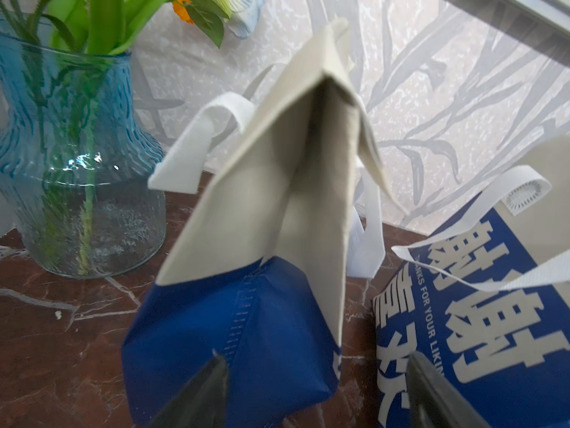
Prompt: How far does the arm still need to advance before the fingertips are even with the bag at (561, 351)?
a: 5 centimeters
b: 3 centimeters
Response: b

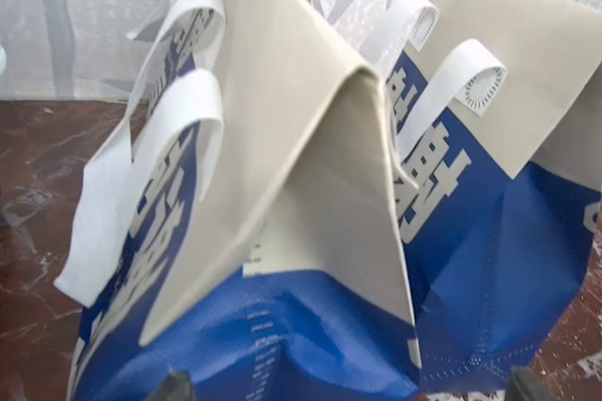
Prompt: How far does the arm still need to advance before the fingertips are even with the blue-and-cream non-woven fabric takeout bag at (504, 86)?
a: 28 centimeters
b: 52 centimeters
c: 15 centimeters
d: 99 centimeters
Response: c

